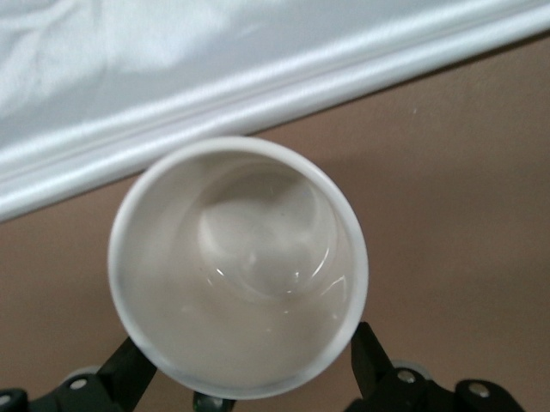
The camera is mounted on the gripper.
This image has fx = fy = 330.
Query: Estimate the straight-line distance from the gripper tips to the mug at (240, 266). I need it in millimetres. Number only.
Result: 37
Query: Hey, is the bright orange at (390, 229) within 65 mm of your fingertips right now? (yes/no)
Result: can't see any bright orange
